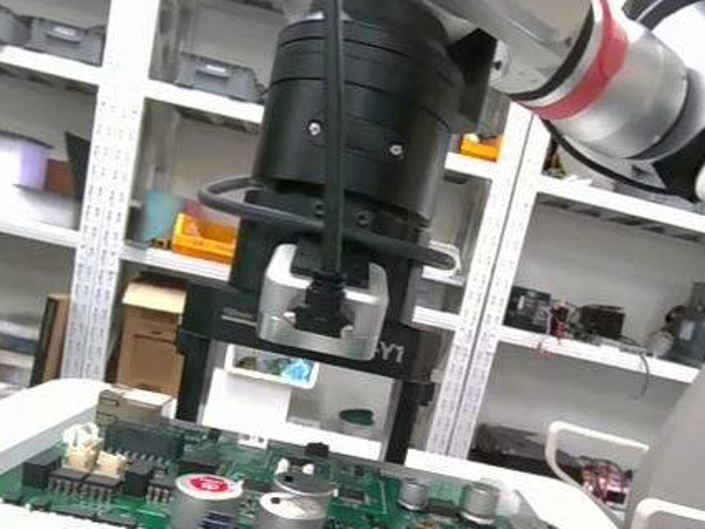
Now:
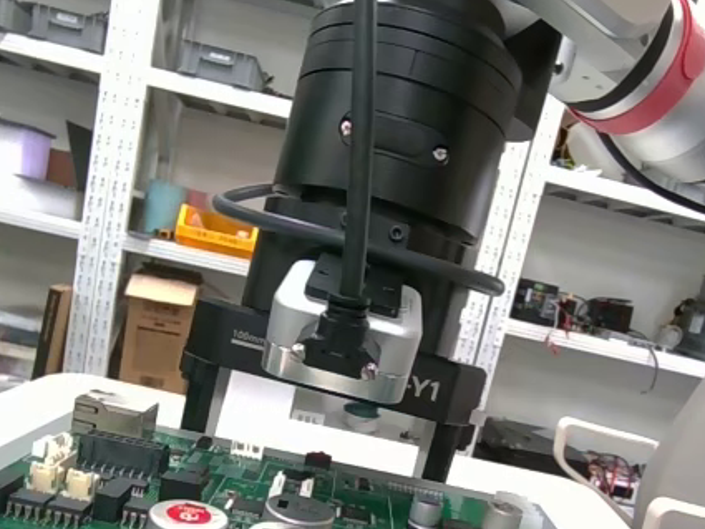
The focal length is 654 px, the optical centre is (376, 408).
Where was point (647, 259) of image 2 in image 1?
[638, 267]
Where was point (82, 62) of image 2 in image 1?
[80, 74]
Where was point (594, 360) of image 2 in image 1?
[586, 366]
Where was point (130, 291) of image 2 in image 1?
[127, 299]
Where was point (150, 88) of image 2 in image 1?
[147, 100]
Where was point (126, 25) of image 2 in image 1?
[124, 38]
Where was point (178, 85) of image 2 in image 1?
[175, 97]
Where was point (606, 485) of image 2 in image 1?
[599, 490]
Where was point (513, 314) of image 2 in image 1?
[506, 321]
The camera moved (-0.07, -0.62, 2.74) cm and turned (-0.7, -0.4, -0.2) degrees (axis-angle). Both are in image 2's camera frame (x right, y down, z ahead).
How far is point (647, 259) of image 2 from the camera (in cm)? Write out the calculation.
In image 1: (638, 267)
Lens distortion: small
Without the rotation = (638, 267) rotated by (0.7, 0.4, 0.2) degrees = (645, 259)
Shift in x = 645 - 647 = -2 px, too small to triangulate
Estimated depth ~ 279.3 cm
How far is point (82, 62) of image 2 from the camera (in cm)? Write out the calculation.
In image 1: (80, 74)
Lens distortion: small
Without the rotation = (80, 74) rotated by (0.7, 0.4, 0.2) degrees = (85, 64)
Shift in x = 85 - 82 = 3 px, too small to triangulate
Estimated depth ~ 208.7 cm
